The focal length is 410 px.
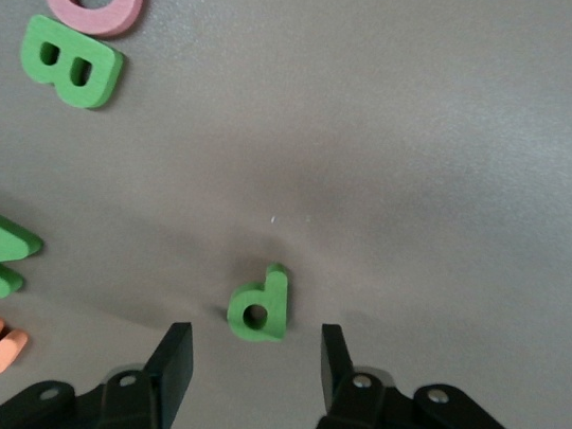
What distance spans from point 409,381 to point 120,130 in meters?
0.167

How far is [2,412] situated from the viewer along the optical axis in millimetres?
100

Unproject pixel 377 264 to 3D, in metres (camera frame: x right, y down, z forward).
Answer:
(0.038, 0.021, 0.173)

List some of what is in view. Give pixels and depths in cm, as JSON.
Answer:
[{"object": "small green letter", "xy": [258, 307], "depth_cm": 17.9}]

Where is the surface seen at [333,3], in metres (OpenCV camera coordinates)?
(0.017, -0.074, 0.143)

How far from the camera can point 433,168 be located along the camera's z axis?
0.161 meters

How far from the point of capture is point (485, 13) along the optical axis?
5.68 inches

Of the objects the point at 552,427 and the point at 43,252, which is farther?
the point at 552,427

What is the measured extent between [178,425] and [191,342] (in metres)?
0.064

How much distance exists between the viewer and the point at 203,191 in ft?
0.535

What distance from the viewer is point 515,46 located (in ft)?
0.484

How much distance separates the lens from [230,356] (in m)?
0.186

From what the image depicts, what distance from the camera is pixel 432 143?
6.23 inches

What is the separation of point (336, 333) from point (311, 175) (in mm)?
60

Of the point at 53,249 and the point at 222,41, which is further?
the point at 53,249

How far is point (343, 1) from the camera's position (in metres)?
0.143

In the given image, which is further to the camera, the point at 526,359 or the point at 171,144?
the point at 526,359
